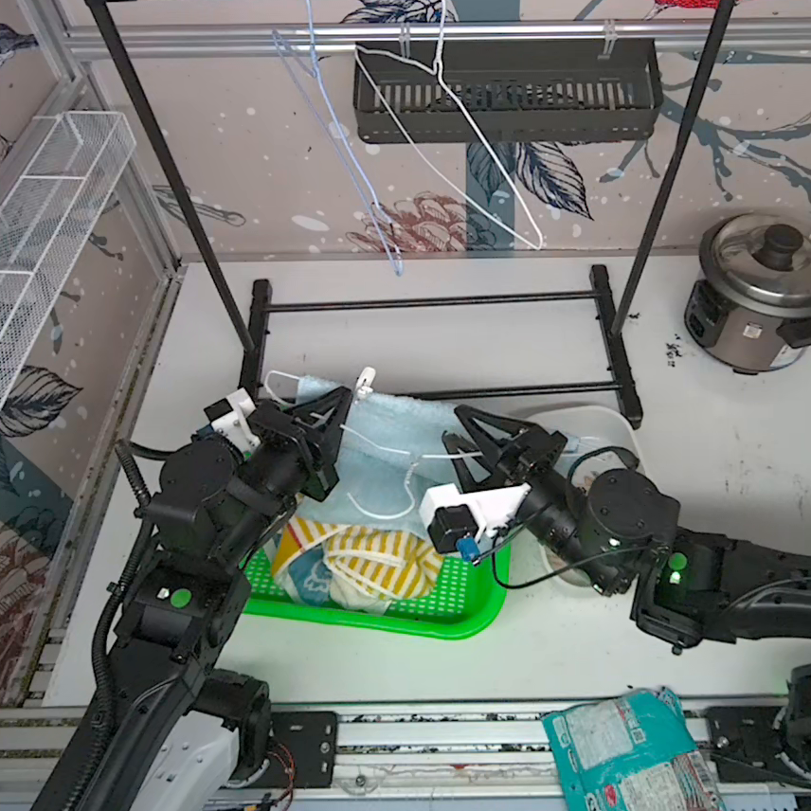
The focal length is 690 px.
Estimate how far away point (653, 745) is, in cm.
72.2
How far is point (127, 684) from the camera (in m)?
0.497
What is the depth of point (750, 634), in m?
0.531
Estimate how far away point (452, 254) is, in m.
1.278
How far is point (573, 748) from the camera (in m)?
0.736
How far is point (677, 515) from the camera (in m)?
0.520
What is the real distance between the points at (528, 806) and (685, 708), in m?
0.204
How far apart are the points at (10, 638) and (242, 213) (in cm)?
70.8
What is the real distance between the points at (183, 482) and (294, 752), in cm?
39.9
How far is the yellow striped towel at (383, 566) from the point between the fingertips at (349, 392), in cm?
23.6
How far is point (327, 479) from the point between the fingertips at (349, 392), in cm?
9.7
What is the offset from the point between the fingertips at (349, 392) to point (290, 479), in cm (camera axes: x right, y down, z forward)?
-4.0, 7.0, -9.0
